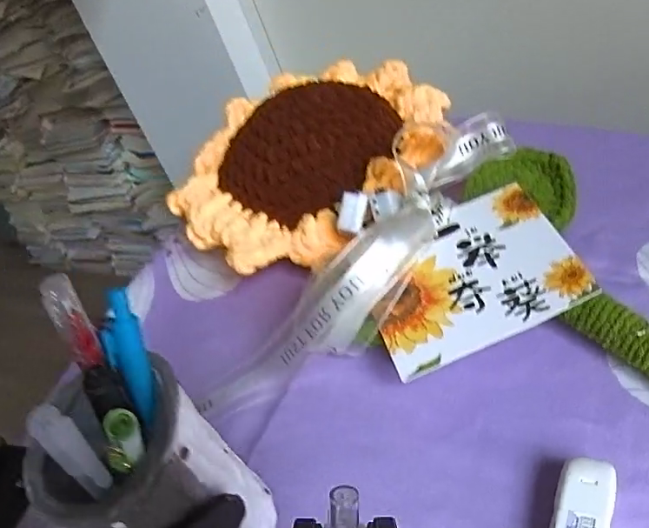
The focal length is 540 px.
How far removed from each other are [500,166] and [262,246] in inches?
6.13

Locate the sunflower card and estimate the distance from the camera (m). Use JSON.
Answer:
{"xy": [486, 279], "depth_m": 0.264}

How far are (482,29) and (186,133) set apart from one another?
45.8 centimetres

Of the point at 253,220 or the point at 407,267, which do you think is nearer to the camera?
the point at 407,267

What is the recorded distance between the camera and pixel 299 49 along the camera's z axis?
69.5cm

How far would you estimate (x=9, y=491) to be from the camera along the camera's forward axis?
0.178 meters

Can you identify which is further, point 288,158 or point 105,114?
point 105,114

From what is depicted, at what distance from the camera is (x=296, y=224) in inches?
13.37

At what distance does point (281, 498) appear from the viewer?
236 mm

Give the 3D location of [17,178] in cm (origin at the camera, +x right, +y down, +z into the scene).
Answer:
(-84.7, -28.4, 132.4)

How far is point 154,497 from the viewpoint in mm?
155

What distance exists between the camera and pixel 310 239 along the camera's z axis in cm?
32.7

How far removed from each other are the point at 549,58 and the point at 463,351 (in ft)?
1.526

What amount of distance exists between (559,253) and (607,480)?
0.394ft

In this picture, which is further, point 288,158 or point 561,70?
point 561,70

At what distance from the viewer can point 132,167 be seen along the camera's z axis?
1081mm

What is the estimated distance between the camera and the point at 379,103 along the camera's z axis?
1.176 feet

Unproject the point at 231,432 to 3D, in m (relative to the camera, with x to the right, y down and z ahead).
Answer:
(-0.051, 0.089, 0.274)
